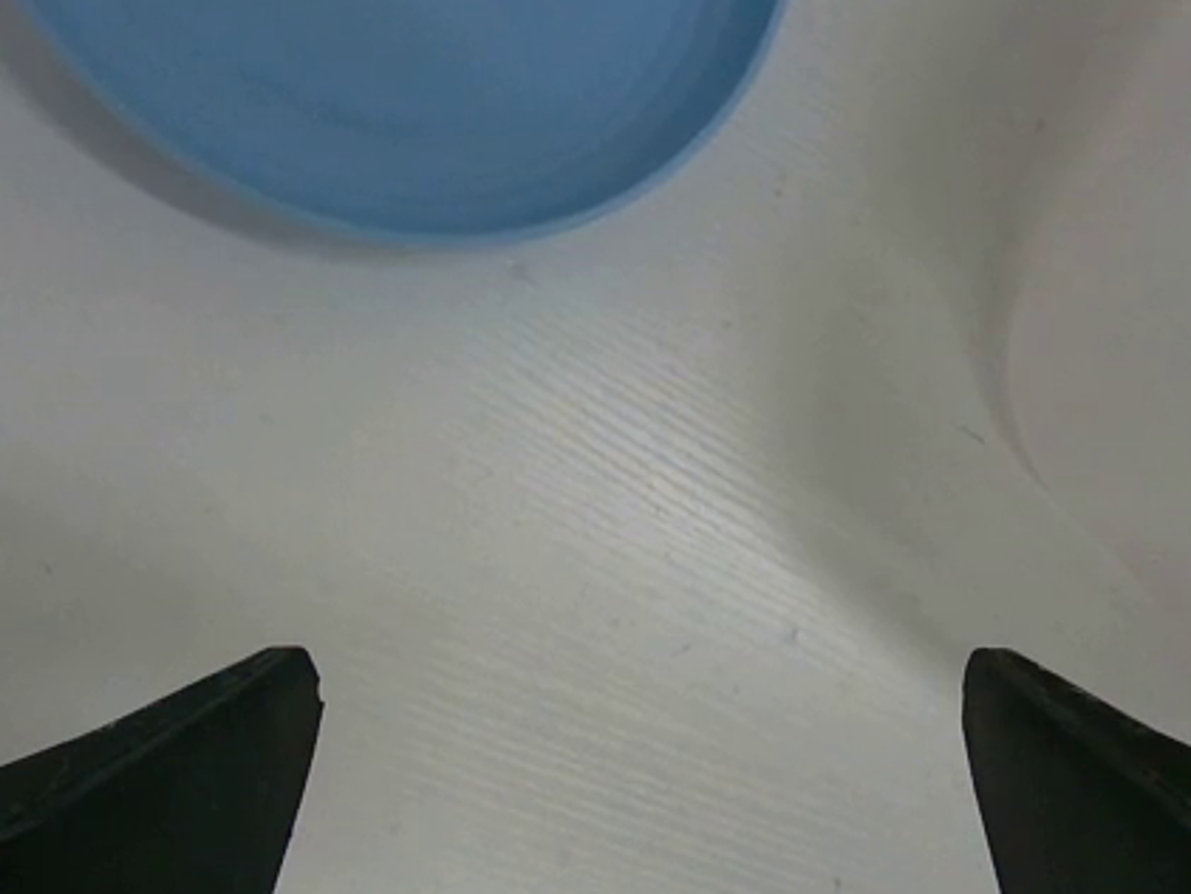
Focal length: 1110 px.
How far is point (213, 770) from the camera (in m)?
0.115
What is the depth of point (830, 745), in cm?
33.6
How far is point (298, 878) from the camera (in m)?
0.285
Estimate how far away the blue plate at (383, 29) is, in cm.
26.1
